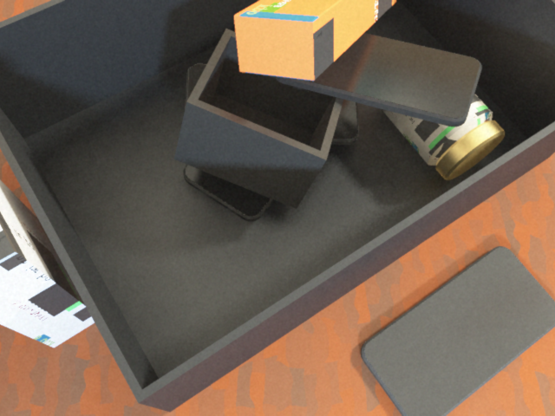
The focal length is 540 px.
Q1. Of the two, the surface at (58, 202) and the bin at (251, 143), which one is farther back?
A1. The surface at (58, 202).

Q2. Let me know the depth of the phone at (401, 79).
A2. Approx. 0.387 m.

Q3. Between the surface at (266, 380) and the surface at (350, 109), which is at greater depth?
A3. The surface at (350, 109).

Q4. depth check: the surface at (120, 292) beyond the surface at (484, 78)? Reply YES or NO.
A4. NO.

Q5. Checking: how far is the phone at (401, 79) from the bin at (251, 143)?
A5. Approx. 0.119 m.

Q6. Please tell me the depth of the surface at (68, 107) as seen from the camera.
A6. Approx. 0.457 m.

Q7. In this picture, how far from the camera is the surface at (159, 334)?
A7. Approx. 0.400 m.

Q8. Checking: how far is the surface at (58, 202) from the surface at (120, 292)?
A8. Approx. 0.088 m.

